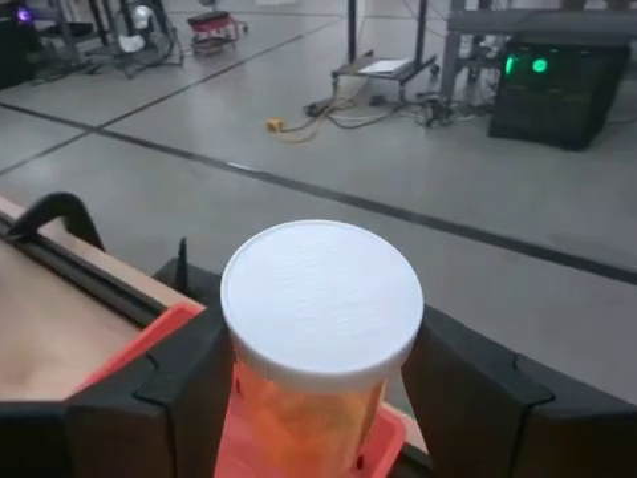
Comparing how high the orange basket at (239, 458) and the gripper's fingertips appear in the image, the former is lower.
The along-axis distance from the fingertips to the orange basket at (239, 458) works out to 85 mm.
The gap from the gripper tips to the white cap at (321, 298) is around 20 mm.
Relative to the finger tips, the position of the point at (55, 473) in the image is lower.
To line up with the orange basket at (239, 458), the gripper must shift left.
